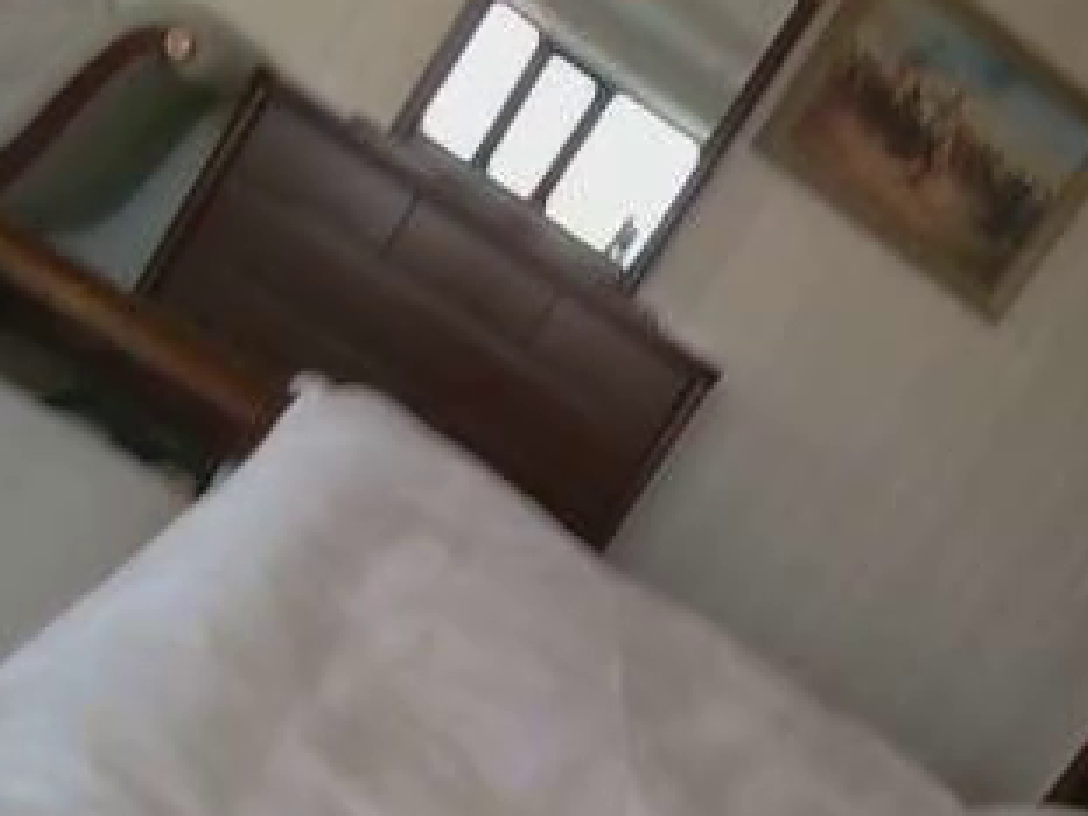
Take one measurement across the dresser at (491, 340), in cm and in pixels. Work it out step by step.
Real size: about 111.5 cm
Edges: (201, 179), (672, 440)
Size in the image = sqrt((672 - 201)^2 + (440 - 179)^2) = 538 px
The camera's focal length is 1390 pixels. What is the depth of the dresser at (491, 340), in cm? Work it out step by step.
Depth = focal length * real size / size in the image = 1390 * 111.5 / 538 = 288.1 cm
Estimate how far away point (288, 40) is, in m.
3.19
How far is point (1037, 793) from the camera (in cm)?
397.3
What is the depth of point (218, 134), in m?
3.06
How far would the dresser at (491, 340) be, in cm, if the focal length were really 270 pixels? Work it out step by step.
Depth = focal length * real size / size in the image = 270 * 111.5 / 538 = 56.0 cm
